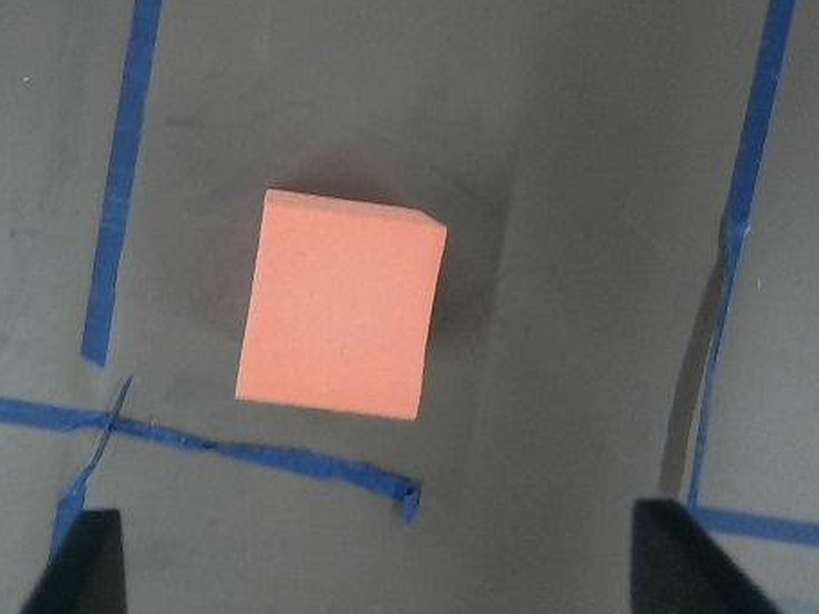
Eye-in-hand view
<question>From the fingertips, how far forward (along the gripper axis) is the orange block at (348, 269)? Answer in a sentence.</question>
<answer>Measured along the approach axis, the fingertips are short of the orange block at (348, 269) by 11.1 cm.</answer>
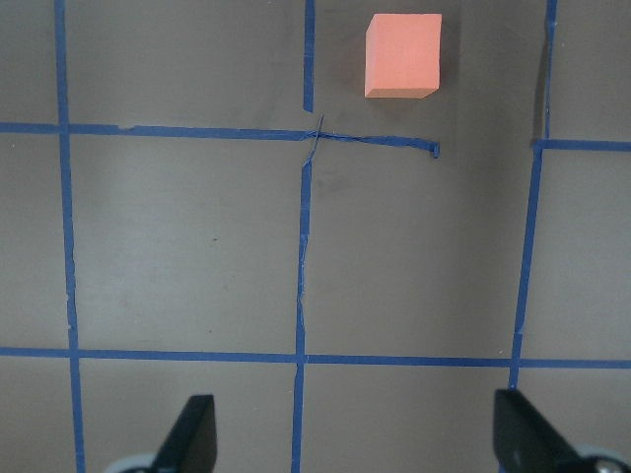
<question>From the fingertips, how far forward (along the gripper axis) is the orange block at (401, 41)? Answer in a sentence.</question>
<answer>Measured along the approach axis, the fingertips are short of the orange block at (401, 41) by 26.2 cm.</answer>
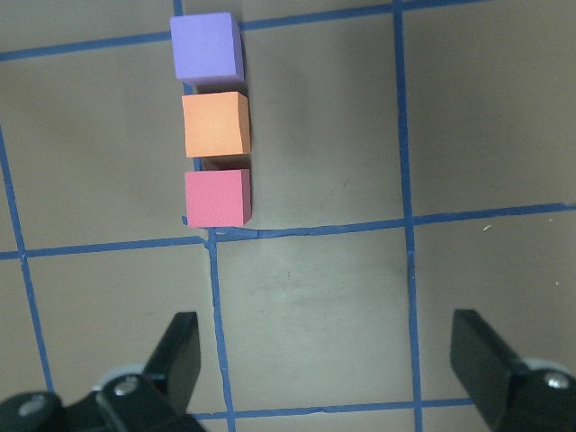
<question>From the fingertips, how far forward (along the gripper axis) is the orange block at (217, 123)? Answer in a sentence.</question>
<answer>Measured along the approach axis, the fingertips are short of the orange block at (217, 123) by 29.5 cm.</answer>
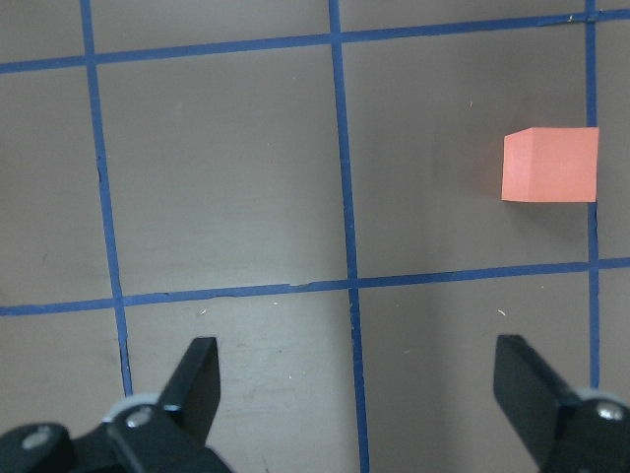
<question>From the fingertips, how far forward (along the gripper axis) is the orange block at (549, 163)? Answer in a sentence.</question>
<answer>Measured along the approach axis, the fingertips are short of the orange block at (549, 163) by 25.6 cm.</answer>
